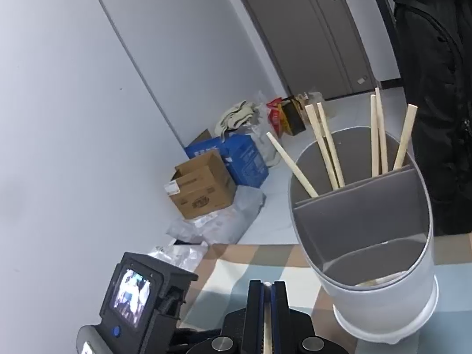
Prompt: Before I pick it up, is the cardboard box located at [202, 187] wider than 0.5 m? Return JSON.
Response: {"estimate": false}

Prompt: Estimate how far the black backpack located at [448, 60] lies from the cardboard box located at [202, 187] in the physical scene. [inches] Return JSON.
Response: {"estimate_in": 41.3}

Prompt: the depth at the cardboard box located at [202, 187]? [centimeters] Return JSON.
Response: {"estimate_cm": 115.8}

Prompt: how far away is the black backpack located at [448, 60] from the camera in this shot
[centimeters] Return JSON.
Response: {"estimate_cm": 25.0}

